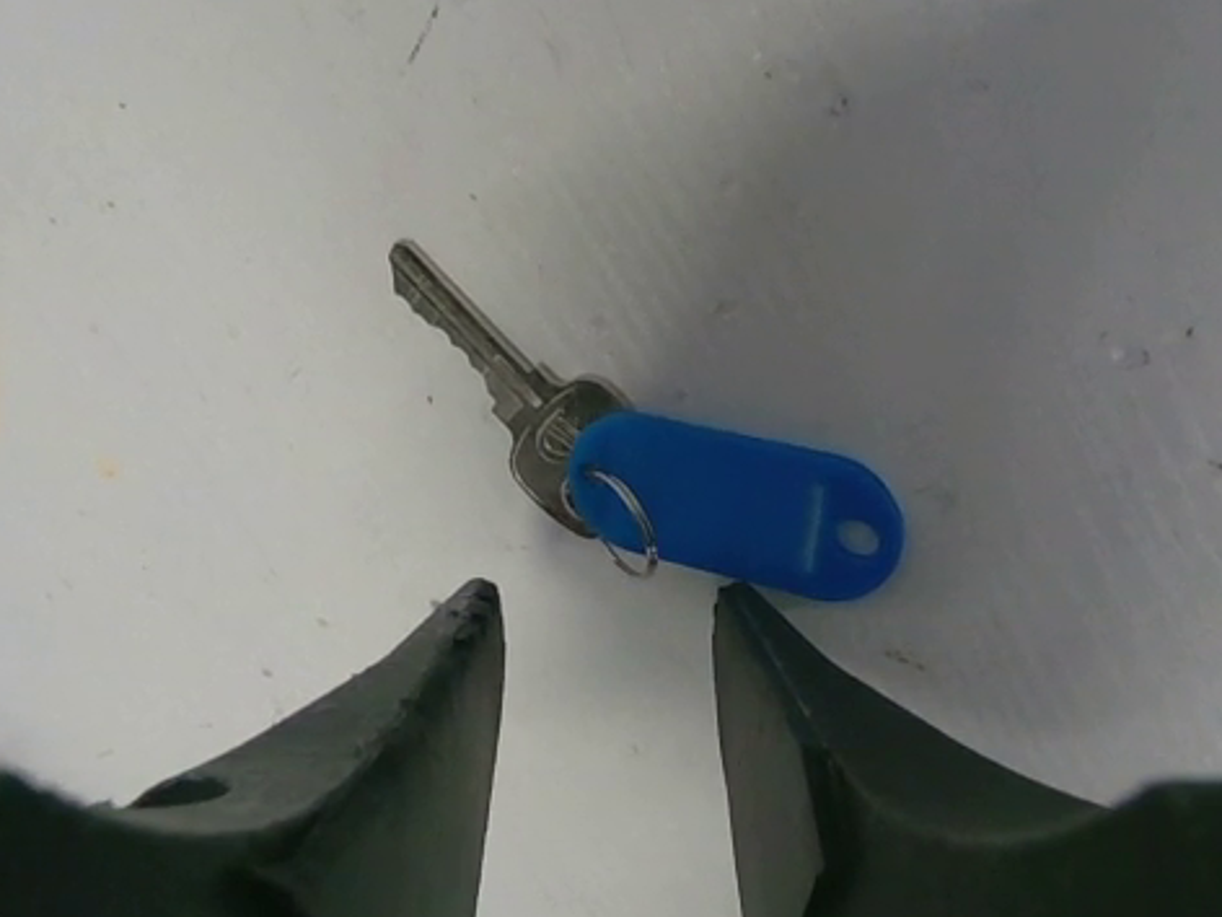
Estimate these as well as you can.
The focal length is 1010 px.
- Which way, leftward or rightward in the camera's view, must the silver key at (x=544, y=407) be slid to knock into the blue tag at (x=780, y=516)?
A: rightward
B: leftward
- A
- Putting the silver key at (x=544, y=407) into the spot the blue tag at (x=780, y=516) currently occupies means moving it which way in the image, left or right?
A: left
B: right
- B
